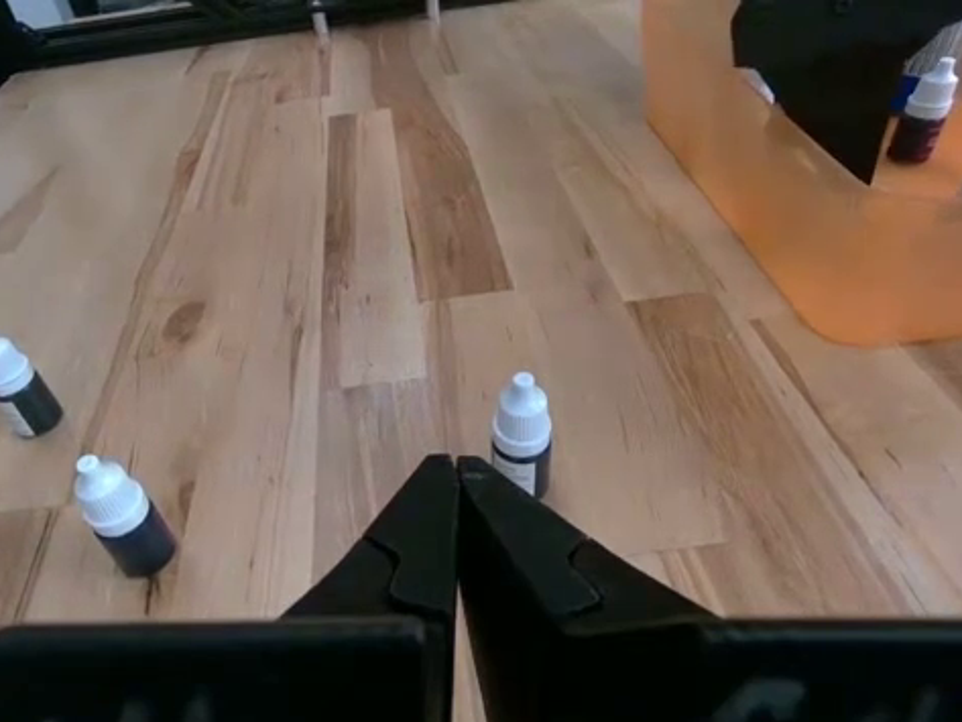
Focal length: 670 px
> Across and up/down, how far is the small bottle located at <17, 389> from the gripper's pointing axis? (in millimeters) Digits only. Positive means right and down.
-152, 40
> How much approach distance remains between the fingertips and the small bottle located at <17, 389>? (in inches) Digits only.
5.3
